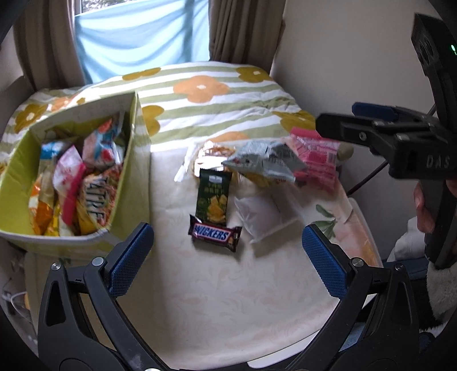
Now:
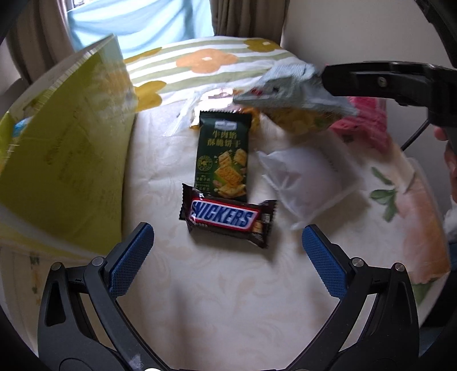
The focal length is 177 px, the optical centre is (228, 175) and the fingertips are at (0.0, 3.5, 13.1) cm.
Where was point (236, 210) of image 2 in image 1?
[219, 231]
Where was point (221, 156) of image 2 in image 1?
[212, 198]
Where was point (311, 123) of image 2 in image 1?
[266, 183]
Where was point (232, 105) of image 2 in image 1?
[221, 165]
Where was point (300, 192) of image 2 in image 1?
[255, 223]
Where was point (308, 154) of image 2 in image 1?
[263, 201]
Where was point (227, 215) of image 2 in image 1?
[214, 233]
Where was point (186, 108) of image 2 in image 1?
[188, 158]
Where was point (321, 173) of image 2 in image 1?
[269, 213]
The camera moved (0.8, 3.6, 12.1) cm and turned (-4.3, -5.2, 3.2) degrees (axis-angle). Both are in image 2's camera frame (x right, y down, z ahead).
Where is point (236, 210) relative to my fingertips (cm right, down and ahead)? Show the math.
Same point in image 1: (219, 231)
Lens distortion: small
Without the rotation = (219, 231) rotated by (4.3, 5.2, -3.2) degrees = (238, 217)
Disparity in y = 217 - 210 = 7 px, too small to triangulate
Depth: about 13.8 cm
Right of the camera = (x - centre x) * depth / focal length = (236 - 228) * 13.8 / 177 = 0.6 cm
Down from the camera = (y - centre y) * depth / focal length = (210 - 175) * 13.8 / 177 = 2.7 cm
From the fingertips = (right, down, depth) - fingertips = (0.6, 2.7, 13.8) - (0.0, 3.5, 13.1) = (0.6, -0.8, 0.7) cm
Between the fingers? maybe
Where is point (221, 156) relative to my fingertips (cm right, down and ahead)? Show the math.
Same point in image 1: (212, 198)
Lens distortion: small
Without the rotation = (212, 198) rotated by (4.3, 5.2, -3.2) degrees = (229, 185)
Disparity in y = 185 - 156 = 29 px
Pixels from centre = 185 - 175 = 10 px
Depth = (focal length * move down - pixels from centre * move ahead) / disparity = (177 * 3.6 - 10 * 12.1) / 29 = (637.2 - 121) / 29 = 516.2 / 29 = 17.8 cm
Right of the camera = (x - centre x) * depth / focal length = (221 - 228) * 17.8 / 177 = -0.7 cm
Down from the camera = (y - centre y) * depth / focal length = (156 - 175) * 17.8 / 177 = -1.9 cm
From the fingertips = (right, down, depth) - fingertips = (-0.7, -1.9, 17.8) - (0.0, 3.5, 13.1) = (-0.7, -5.4, 4.7) cm
Between the fingers? no
